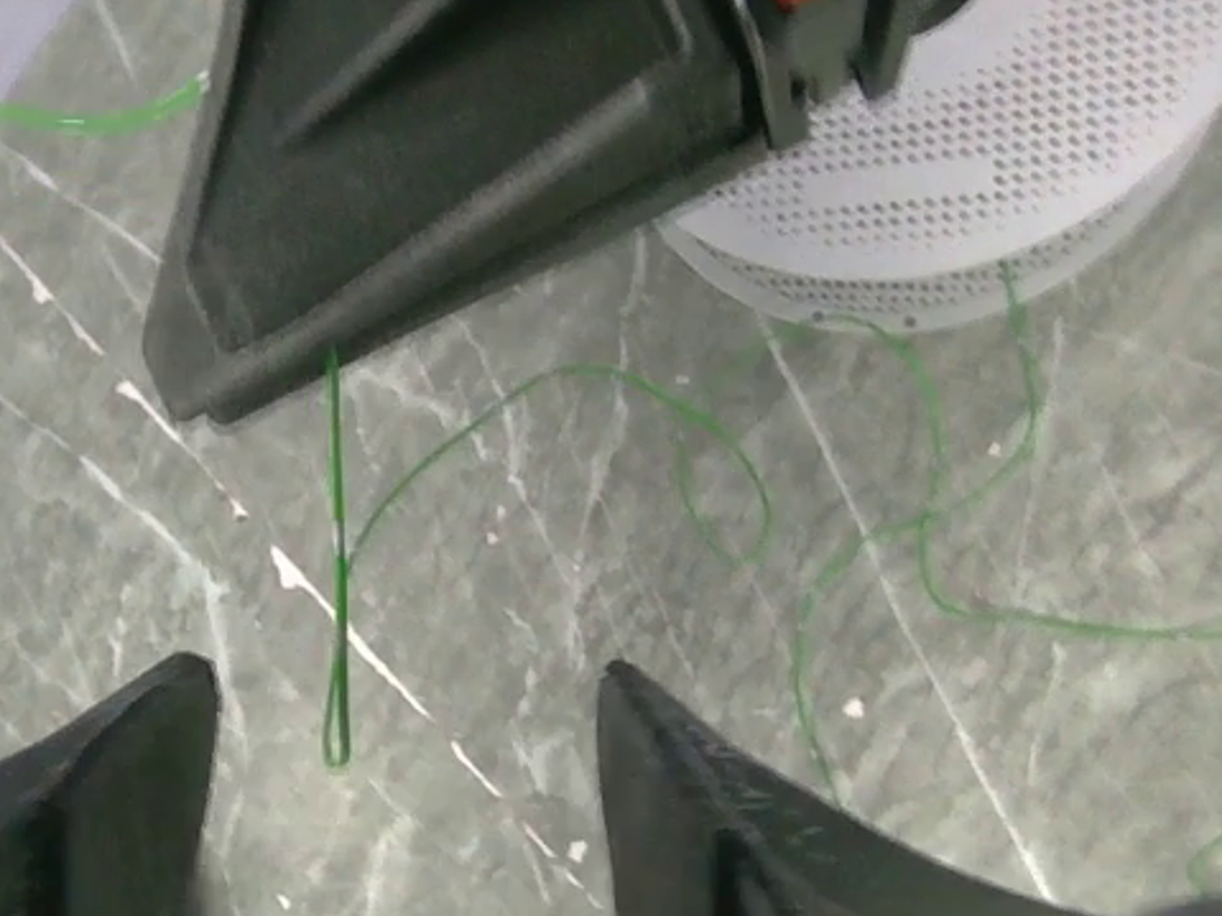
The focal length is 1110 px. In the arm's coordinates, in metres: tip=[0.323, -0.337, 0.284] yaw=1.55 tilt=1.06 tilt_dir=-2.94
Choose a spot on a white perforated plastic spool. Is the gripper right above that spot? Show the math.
White perforated plastic spool: at (1026, 144)
Where the gripper would land: (706, 686)
Error right in the image ≈ 0.104 m
Error up in the image ≈ 0.151 m
Image right, in the arm's axes = (cos(yaw), sin(yaw)) = (cos(1.55), sin(1.55)) = (0.021, 1.000)
Image up, in the arm's axes = (-sin(yaw), cos(yaw)) = (-1.000, 0.021)
Move = error right * image right + error up * image up = 0.104 * (0.021, 1.000) + 0.151 * (-1.000, 0.021) = (-0.149, 0.107) m
New position = tip + move = (0.323, -0.337) + (-0.149, 0.107) = (0.174, -0.230) m
Length of the move = sqrt((-0.149)^2 + 0.107^2) = 0.183 m
Lined up (within 0.02 m)? 0.183 >= 0.02, so no
